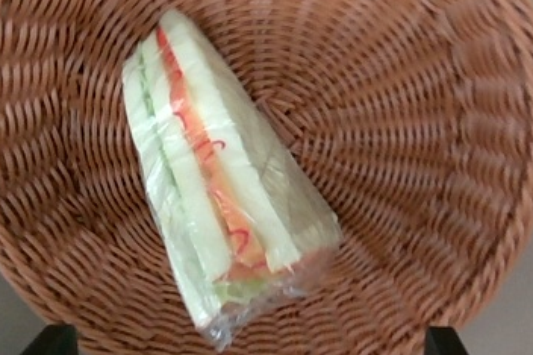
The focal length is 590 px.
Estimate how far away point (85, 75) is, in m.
0.312
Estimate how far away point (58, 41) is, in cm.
30.1
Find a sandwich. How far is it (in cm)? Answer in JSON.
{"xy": [215, 185], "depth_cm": 23.7}
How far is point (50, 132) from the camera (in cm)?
31.8
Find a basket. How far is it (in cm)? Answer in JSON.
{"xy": [417, 3], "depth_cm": 30.5}
